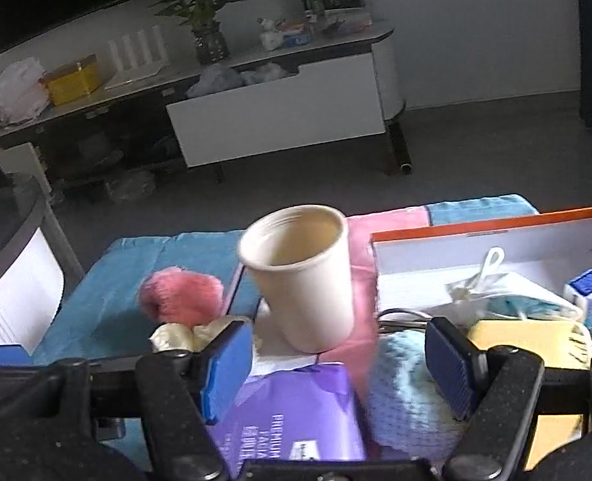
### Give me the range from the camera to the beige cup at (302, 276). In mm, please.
about 349 millimetres

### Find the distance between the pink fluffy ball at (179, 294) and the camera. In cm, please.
about 42.9 centimetres

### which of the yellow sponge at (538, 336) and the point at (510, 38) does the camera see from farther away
the point at (510, 38)

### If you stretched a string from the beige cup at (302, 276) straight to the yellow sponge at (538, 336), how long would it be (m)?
about 0.171 metres

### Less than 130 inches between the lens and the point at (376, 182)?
yep

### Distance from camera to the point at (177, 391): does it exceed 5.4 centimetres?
yep

